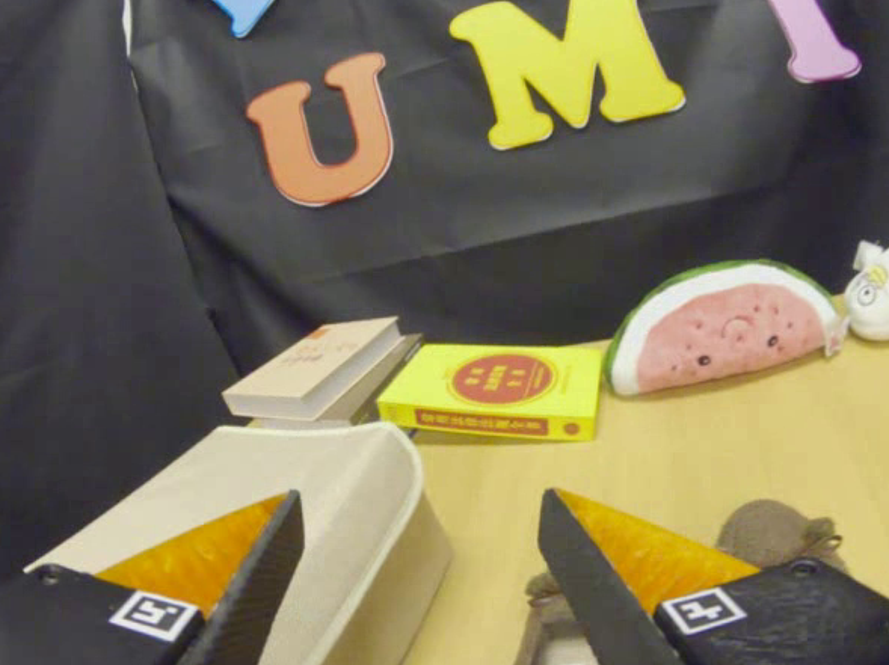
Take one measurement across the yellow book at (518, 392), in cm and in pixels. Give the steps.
Real size ≈ 25.5 cm
Endpoints: (385, 389), (598, 394)
Size in pixels = √((598 − 385)² + (394 − 389)²) = 213 px
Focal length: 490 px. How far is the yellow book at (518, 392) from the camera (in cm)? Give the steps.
Distance from the camera = focal length × real size / size in pixels = 490 × 25.5 / 213 = 58.7 cm
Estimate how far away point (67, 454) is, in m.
0.733
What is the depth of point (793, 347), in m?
0.466
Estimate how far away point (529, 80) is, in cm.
79.2
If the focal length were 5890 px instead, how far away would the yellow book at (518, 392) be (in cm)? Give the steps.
Distance from the camera = focal length × real size / size in pixels = 5890 × 25.5 / 213 = 705.1 cm
